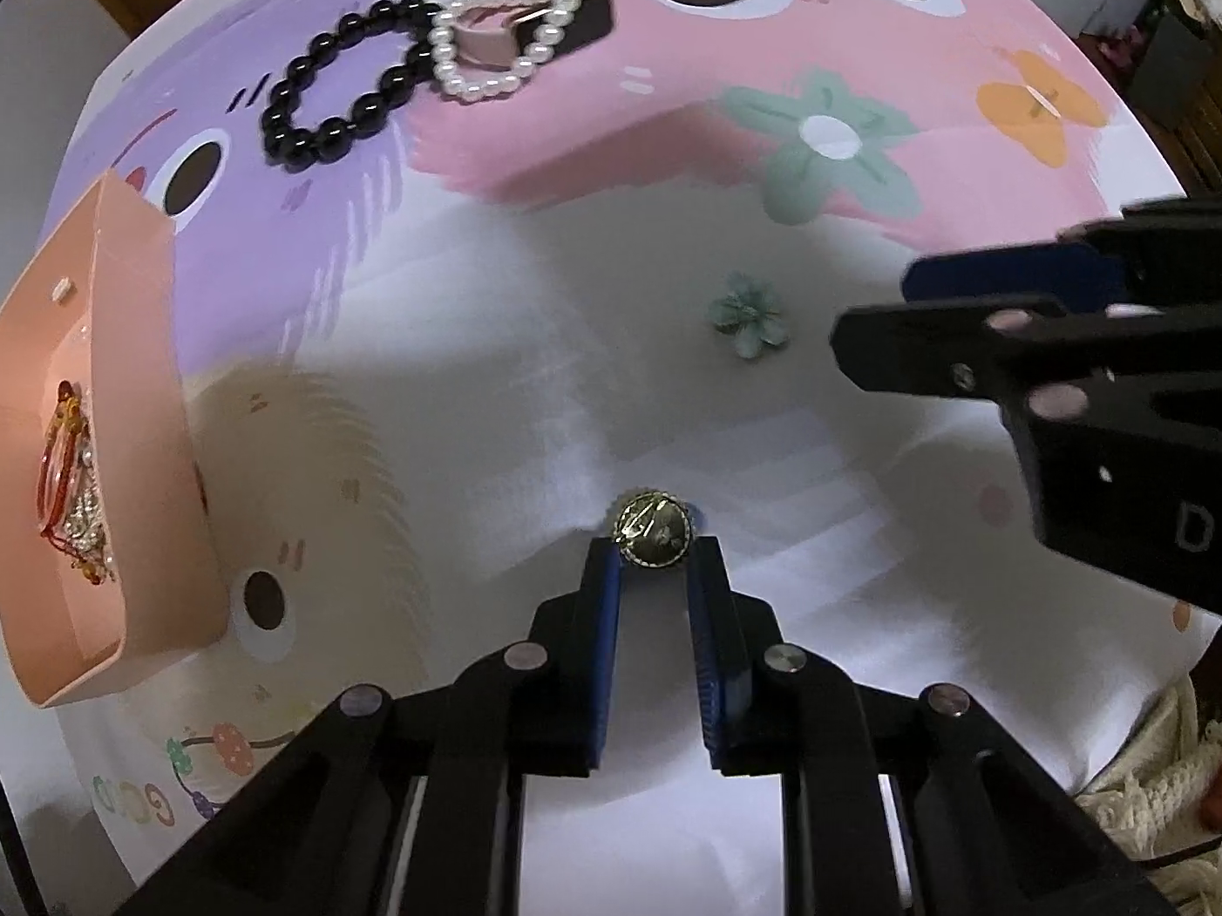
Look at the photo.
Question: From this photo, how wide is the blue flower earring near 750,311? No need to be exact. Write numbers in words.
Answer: twenty-one millimetres

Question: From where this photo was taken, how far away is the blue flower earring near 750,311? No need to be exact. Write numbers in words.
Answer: one hundred forty millimetres

